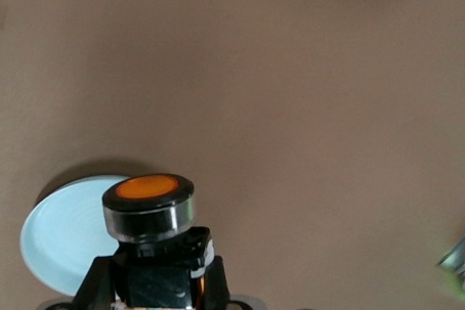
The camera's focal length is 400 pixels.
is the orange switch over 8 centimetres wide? no
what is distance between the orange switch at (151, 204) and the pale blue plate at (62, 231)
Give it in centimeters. 34.4 centimetres
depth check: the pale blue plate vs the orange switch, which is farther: the pale blue plate
